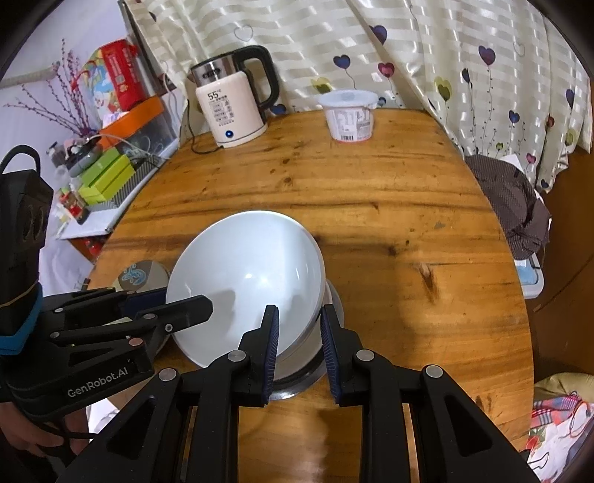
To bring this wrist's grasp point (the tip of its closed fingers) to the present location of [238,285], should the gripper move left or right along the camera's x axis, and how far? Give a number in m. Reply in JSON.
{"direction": "left", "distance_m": 0.047}

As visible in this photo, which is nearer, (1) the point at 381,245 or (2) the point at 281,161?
(1) the point at 381,245

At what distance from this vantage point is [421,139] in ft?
1.222

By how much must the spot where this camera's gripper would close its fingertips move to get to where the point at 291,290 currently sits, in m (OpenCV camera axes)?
(-0.005, -0.009, 0.035)

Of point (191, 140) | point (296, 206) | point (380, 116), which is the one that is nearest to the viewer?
point (296, 206)

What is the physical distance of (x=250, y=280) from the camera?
0.178 metres

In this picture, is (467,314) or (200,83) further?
(200,83)

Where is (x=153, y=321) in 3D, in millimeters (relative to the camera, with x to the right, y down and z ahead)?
(-77, 37, 101)

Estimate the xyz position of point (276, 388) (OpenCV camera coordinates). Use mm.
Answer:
(-15, 98, 144)

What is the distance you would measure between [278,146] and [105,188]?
534 mm

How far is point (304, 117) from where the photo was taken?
534 millimetres

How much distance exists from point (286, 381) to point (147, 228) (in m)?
0.403

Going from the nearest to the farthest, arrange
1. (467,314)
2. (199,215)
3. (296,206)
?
(467,314) → (296,206) → (199,215)

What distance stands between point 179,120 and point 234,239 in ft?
2.718

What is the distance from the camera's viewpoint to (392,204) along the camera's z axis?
0.281 metres

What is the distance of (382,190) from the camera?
0.302 metres

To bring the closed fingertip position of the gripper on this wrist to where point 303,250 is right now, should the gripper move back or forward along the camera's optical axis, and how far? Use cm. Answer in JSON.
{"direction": "forward", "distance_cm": 2.2}

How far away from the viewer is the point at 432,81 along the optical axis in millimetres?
423

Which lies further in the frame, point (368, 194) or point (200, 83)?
point (200, 83)

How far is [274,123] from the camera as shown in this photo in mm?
550

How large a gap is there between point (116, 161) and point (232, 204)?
51.2 cm

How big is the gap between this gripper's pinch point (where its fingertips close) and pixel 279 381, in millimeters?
57

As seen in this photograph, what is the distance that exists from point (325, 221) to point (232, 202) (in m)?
0.162

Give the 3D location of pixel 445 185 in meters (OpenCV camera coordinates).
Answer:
(0.226, -0.102, 0.283)

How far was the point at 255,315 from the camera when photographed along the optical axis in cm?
17.0

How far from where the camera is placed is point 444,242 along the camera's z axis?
22.9 centimetres

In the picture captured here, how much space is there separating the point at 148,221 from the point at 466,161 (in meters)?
0.870
